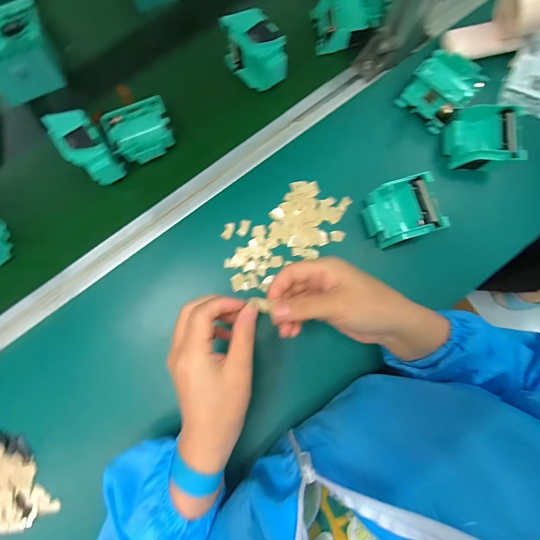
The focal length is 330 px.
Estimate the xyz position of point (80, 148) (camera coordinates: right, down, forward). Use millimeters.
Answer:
(-212, -136, 365)

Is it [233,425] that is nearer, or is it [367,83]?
[233,425]

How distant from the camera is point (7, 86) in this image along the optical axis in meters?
0.41

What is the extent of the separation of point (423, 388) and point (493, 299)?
1000 mm

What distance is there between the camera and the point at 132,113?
1.352 feet

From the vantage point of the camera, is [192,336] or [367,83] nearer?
[192,336]

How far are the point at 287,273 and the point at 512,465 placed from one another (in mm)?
211

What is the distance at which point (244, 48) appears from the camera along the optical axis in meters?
0.40

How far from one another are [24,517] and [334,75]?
2.212ft

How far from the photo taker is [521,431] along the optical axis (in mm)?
217

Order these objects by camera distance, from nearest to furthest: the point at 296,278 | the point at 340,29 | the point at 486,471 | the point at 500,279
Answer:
the point at 486,471 → the point at 296,278 → the point at 340,29 → the point at 500,279

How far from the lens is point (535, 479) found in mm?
195

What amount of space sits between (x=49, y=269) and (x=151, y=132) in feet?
0.82

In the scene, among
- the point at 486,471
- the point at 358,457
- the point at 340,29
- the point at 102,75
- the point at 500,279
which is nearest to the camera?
the point at 486,471

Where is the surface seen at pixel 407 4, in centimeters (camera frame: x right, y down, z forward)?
(15.6, -30.2, 37.2)

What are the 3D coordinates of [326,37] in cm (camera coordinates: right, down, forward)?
(7.7, -31.7, 44.4)

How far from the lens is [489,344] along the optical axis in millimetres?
305

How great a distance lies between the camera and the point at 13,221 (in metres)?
0.43

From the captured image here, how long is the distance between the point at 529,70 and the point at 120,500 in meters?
0.69

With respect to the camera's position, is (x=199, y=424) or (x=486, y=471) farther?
(x=199, y=424)

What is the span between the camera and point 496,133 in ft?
1.34

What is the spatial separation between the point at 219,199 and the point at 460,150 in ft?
1.01

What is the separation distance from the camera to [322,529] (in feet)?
0.74
